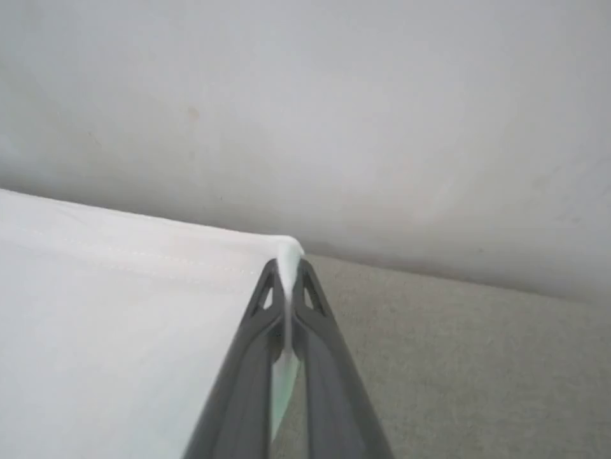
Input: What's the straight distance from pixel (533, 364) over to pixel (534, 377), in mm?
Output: 8
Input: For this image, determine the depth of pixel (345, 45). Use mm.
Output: 172
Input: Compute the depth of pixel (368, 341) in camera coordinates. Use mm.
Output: 207
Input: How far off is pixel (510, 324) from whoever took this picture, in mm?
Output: 225
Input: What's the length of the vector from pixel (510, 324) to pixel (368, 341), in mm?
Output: 105
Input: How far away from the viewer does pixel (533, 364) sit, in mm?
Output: 205
